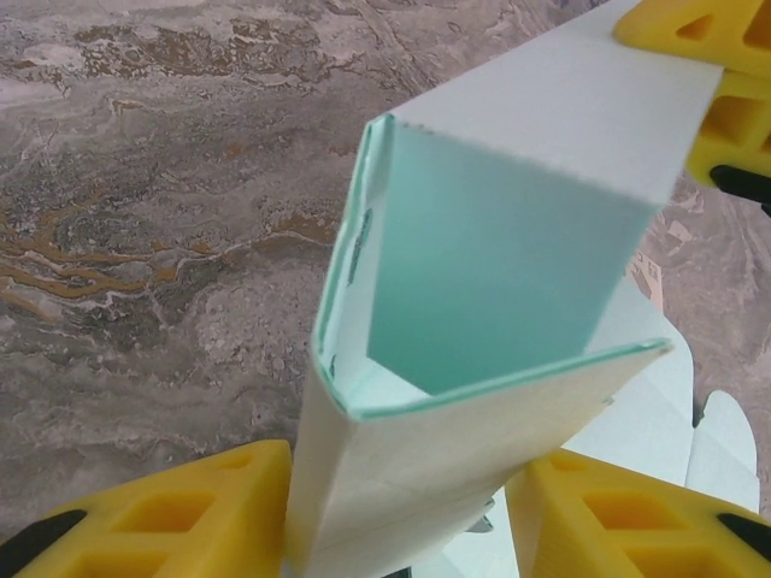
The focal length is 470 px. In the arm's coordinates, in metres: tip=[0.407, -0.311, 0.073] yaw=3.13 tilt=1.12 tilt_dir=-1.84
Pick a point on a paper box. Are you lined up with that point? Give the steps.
Paper box: at (482, 277)
Going straight down, the gripper lands at: (398, 467)
Error right in the picture ≈ -0.007 m (measured in the arm's xy plane; from this camera angle, the point appears right of the landing spot)
Error up in the picture ≈ 0.018 m
Picture right, in the arm's axes = (cos(yaw), sin(yaw)) = (cos(3.13), sin(3.13)) = (-1.000, 0.012)
Picture up, in the arm's axes = (-sin(yaw), cos(yaw)) = (-0.012, -1.000)
Move = error right × picture right + error up × picture up = -0.007 × (-1.000, 0.012) + 0.018 × (-0.012, -1.000) = (0.007, -0.018) m
Goal = tip + move = (0.407, -0.311) + (0.007, -0.018) = (0.414, -0.329) m
Distance to move = √(0.007² + (-0.018)²) = 0.019 m
Lined up (within 0.02 m)? 0.019 < 0.02, so yes
